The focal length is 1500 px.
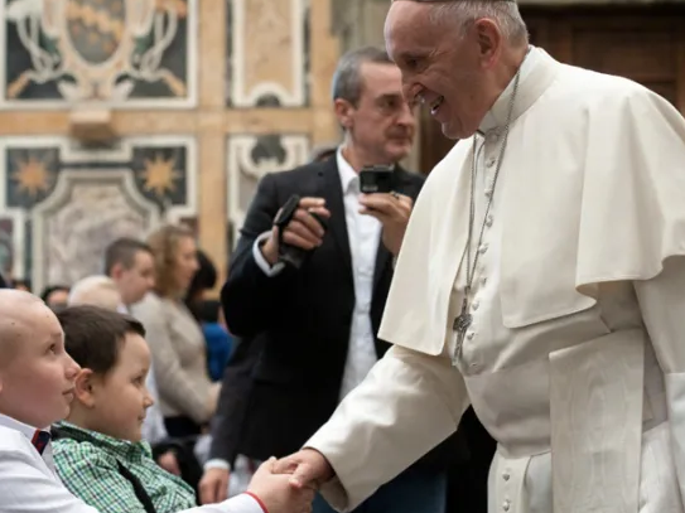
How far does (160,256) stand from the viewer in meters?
6.49

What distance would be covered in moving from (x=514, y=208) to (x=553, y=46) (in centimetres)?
404

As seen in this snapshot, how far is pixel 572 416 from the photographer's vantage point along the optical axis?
2.65m

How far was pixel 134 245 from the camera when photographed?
6.52 m

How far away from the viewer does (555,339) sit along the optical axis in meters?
2.69

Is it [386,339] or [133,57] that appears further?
[133,57]

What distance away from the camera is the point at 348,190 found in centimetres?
394

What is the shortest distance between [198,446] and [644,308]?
3.04 m

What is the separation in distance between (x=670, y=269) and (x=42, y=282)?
689cm

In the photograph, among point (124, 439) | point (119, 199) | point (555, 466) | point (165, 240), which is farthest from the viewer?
point (119, 199)

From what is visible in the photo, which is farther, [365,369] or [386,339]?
[365,369]

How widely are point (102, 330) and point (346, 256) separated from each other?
72 centimetres

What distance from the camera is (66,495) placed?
262 cm

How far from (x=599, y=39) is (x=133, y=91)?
3439 mm

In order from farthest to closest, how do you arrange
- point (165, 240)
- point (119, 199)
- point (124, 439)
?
1. point (119, 199)
2. point (165, 240)
3. point (124, 439)

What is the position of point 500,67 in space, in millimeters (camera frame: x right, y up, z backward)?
(304, 364, -2896)

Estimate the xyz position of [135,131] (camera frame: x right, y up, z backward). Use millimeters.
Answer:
(-1262, 762, -9152)

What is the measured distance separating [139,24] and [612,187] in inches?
271

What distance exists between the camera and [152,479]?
328 cm

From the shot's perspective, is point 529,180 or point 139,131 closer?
point 529,180

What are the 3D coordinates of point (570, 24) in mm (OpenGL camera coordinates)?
(1022, 1039, -6734)

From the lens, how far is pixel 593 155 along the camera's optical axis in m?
2.70

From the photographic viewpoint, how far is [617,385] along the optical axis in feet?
8.59
